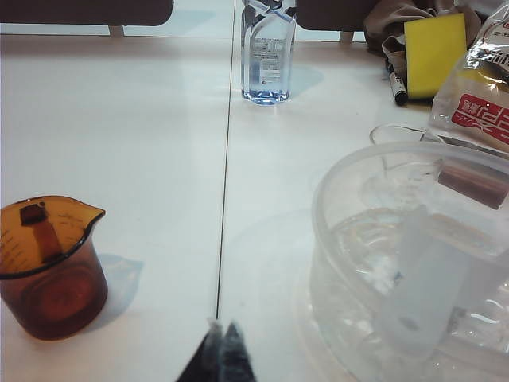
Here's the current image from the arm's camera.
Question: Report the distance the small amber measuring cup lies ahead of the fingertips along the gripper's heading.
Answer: 61 millimetres

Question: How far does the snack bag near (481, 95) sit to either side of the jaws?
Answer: 207 millimetres to the right

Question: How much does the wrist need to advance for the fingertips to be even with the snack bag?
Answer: 271 millimetres

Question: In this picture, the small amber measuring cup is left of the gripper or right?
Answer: Left

